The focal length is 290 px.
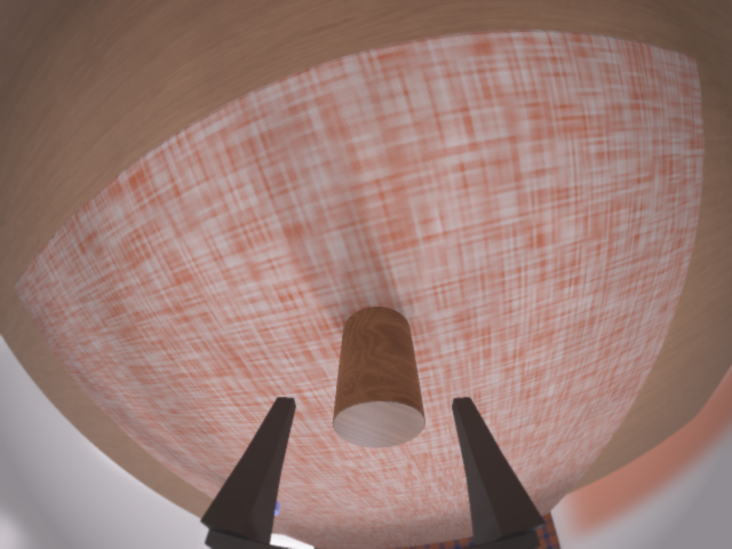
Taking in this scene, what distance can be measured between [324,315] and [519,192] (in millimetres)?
136

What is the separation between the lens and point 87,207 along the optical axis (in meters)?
0.142

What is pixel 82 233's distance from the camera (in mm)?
152

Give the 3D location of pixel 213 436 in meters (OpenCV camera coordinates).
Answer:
(-0.176, 0.187, 0.271)

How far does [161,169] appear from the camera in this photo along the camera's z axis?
0.441 feet

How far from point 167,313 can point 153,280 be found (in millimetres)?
29

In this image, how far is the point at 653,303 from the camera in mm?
177

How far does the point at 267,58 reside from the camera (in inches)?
24.49

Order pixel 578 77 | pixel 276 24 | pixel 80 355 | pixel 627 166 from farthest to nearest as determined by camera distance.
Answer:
pixel 276 24 → pixel 80 355 → pixel 627 166 → pixel 578 77

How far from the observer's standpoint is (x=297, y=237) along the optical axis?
0.156 metres

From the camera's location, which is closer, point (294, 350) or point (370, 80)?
point (370, 80)

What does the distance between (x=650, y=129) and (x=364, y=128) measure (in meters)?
0.193

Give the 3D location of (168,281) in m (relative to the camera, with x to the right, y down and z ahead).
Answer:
(-0.136, 0.005, 0.171)

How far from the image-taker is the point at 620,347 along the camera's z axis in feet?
0.660

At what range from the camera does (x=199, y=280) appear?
6.69 inches

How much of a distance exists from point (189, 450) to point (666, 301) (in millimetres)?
591

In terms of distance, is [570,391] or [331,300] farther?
[570,391]

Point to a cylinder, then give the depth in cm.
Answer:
(378, 381), 12.4 cm
